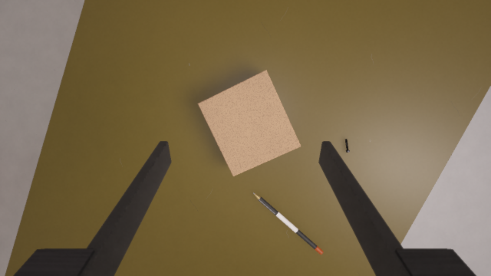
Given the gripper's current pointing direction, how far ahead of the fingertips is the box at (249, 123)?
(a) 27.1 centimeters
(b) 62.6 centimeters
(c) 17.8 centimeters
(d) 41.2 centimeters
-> c
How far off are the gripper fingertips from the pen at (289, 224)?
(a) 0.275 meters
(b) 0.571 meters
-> a
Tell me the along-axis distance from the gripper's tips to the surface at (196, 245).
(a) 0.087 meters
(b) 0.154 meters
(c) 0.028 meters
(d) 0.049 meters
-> b
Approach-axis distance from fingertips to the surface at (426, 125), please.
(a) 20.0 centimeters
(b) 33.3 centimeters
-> a
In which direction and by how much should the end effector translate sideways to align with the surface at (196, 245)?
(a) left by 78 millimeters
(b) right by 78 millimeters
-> a
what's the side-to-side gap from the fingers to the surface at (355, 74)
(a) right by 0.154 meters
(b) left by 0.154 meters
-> a
